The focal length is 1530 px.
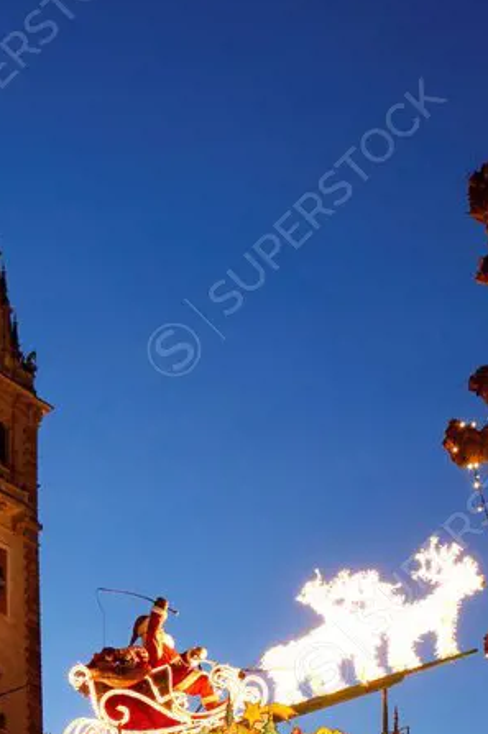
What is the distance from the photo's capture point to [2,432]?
6467 centimetres

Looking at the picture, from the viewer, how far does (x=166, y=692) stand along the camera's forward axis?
17083mm

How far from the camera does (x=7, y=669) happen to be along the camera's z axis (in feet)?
196

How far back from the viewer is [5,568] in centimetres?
6181

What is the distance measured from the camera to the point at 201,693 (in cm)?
1706

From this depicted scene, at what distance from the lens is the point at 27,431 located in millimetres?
65920

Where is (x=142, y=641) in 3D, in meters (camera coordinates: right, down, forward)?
(-1.19, 3.20, 17.63)

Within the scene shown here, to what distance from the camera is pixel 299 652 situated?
54.7ft

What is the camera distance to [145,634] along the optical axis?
58.0 ft

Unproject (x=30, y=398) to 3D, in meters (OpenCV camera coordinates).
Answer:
(-9.30, 1.35, 66.47)

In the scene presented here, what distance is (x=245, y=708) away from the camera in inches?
649

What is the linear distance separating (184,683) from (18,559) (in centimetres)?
4675

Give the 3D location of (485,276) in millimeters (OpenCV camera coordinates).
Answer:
(1677, -615, 10902)
